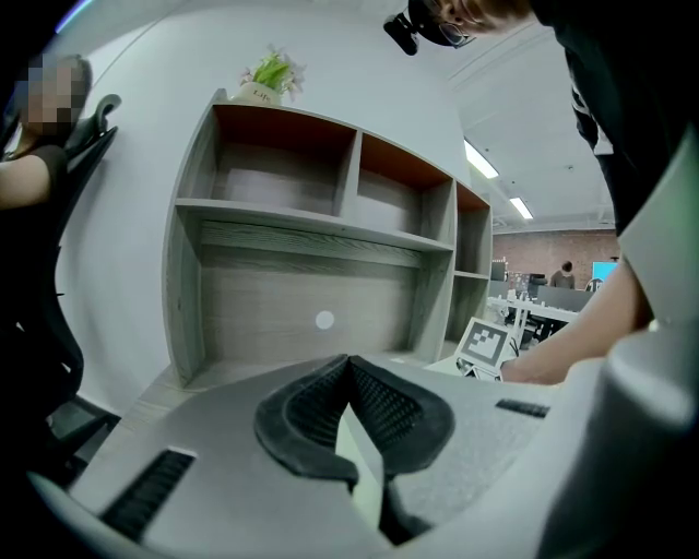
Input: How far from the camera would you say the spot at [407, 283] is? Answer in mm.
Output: roughly 522 millimetres
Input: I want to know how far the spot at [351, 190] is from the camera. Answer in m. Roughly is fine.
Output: roughly 0.29 metres
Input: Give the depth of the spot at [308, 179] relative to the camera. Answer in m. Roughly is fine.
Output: roughly 0.38 metres
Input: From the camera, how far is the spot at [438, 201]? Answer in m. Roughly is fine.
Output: roughly 0.45 metres
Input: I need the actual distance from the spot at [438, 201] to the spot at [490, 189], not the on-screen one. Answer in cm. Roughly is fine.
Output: roughly 401 centimetres
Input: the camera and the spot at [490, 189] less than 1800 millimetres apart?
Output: no
